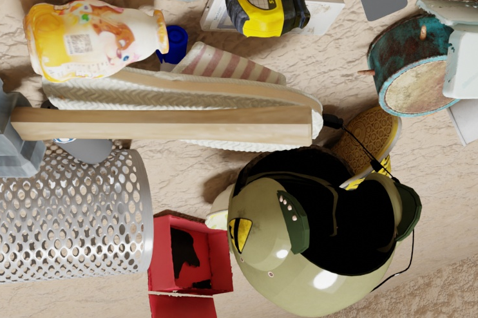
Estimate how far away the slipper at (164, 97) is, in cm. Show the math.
Opposite edges: (40, 80), (297, 147)
Physical span parallel to the image plane ≈ 25.6 cm
Apparent span = sqrt((297 - 40)^2 + (147 - 80)^2) = 266 px
Focal length ≈ 590 px
Depth = focal length * physical span / apparent span = 590 * 25.6 / 266 = 56.8 cm
